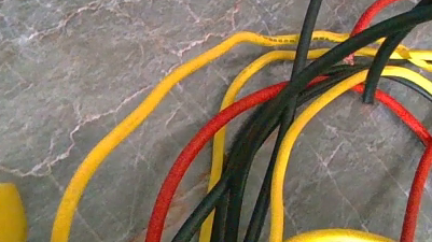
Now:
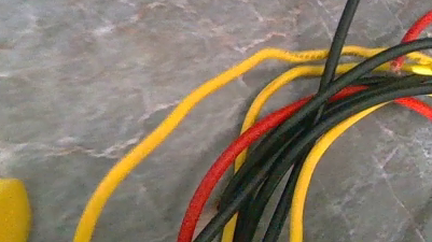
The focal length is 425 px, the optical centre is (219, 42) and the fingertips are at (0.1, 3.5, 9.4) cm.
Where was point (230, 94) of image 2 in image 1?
[169, 99]
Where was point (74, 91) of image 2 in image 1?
out of view
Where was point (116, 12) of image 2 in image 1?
[40, 18]
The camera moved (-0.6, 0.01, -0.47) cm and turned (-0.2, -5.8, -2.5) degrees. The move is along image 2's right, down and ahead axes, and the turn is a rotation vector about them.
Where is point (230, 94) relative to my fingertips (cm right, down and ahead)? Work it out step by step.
Same point in image 1: (169, 99)
Lens distortion: small
With the camera's turn undone = (169, 99) rotated by (0.2, 5.8, 2.5) degrees = (210, 96)
Parallax in x = 210 - 230 = -20 px
Pixels from centre = 210 - 219 = -9 px
Depth = (focal length · move right - pixels from centre · move ahead) / parallax = (425 · (-0.6) - (-9) · (-0.47)) / (-20) = (-255 - 4.23) / (-20) = -259.23 / (-20) = 13.0 cm
Right of the camera = (x - centre x) · depth / focal length = (230 - 219) · 13.0 / 425 = 0.3 cm
Down from the camera = (y - centre y) · depth / focal length = (94 - 42) · 13.0 / 425 = 1.6 cm
Offset = (right, down, depth) - fingertips = (0.3, 1.6, 13.0) - (0.1, 3.5, 9.4) = (0.2, -1.9, 3.6) cm
Between the fingers? no
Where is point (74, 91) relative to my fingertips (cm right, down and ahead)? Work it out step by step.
Same point in image 1: out of view, so can't triangulate
Depth by eye ≈ 10.9 cm
Right of the camera = (x - centre x) · depth / focal length = (74 - 219) · 10.9 / 425 = -3.7 cm
Down from the camera = (y - centre y) · depth / focal length = (91 - 42) · 10.9 / 425 = 1.3 cm
Offset = (right, down, depth) - fingertips = (-3.7, 1.3, 10.9) - (0.1, 3.5, 9.4) = (-3.8, -2.2, 1.5) cm
Between the fingers? no
